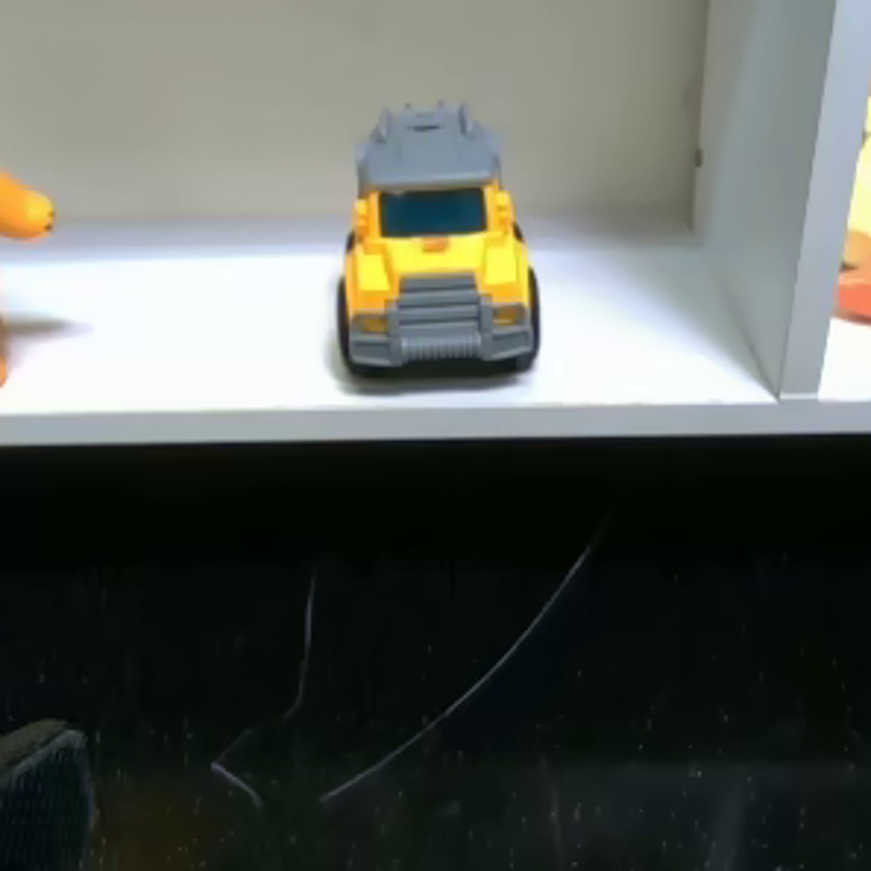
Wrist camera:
### I'm wondering whether the yellow truck is less wide than 90 mm.
yes

